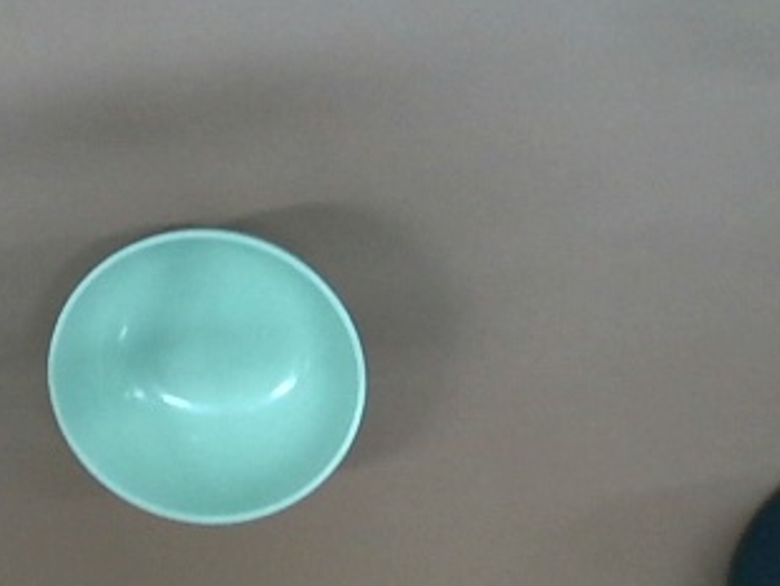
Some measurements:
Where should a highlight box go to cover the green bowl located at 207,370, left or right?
left
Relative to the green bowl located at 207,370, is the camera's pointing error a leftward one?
no
